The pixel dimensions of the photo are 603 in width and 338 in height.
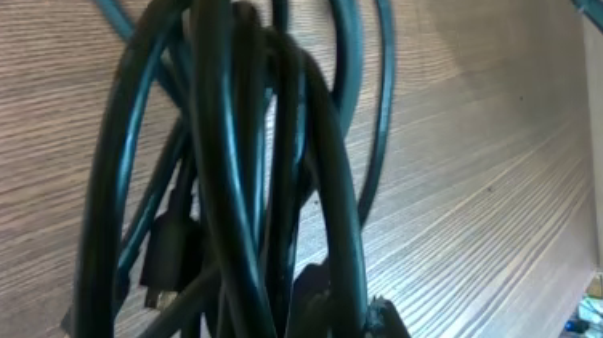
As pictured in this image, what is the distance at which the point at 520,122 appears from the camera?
22.77 inches

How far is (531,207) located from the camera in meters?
0.61

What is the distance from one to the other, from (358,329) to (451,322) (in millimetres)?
429

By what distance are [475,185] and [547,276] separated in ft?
0.81

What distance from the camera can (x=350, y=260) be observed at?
88 millimetres

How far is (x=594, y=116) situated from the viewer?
76.8 cm

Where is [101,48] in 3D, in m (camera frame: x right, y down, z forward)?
(-0.090, -0.055, 0.243)

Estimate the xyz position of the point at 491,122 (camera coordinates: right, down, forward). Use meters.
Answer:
(0.198, -0.048, 0.524)

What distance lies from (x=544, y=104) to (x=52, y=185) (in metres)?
0.58

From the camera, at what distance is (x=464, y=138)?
483 mm

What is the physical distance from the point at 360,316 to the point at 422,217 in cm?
36.5

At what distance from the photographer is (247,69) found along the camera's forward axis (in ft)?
0.32

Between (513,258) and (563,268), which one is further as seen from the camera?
(563,268)

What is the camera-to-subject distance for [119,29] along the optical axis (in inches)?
9.78

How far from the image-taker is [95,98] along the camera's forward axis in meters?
0.24

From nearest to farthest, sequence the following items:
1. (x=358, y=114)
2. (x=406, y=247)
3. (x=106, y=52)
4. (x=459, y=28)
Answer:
1. (x=106, y=52)
2. (x=358, y=114)
3. (x=406, y=247)
4. (x=459, y=28)

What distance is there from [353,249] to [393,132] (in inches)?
12.68

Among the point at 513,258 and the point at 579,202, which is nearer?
the point at 513,258

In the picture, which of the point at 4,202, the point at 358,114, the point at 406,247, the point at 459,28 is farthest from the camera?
the point at 459,28

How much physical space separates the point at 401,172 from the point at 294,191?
0.32 m

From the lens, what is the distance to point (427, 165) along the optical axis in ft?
1.44

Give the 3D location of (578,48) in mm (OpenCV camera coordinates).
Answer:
(409, -177, 722)

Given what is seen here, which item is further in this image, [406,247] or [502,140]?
[502,140]
